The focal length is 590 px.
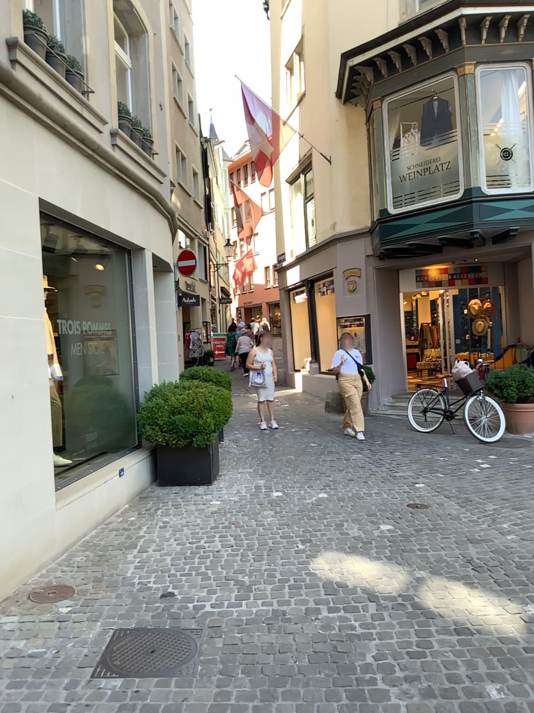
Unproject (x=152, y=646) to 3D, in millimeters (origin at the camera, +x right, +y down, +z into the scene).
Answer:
(-608, 1538, 3133)

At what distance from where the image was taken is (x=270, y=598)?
12.0 feet

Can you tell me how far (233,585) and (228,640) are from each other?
698 mm

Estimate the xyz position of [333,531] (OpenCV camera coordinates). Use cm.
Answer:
(53, 144, 480)

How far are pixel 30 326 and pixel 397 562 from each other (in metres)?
3.05

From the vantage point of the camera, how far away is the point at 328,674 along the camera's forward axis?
2822 millimetres

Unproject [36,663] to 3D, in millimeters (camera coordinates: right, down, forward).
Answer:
(-1165, 1548, 2982)

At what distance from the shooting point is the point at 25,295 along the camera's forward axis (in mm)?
4117

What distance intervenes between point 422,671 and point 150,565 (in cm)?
210

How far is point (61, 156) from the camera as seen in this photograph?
482cm

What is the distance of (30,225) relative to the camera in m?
4.23

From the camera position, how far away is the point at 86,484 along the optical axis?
4918 millimetres

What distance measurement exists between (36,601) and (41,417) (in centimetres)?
122

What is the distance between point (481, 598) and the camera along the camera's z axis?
140 inches

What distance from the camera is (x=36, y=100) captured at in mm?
4289

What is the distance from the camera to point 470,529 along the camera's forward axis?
188 inches
